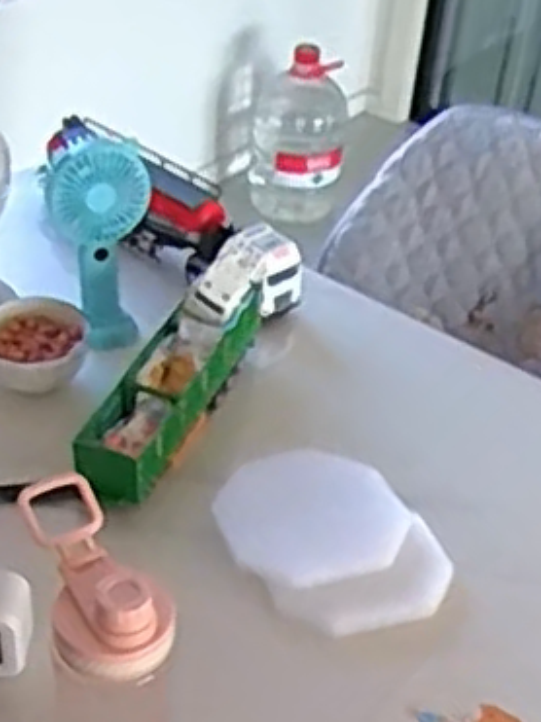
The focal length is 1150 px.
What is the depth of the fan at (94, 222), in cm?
115.2
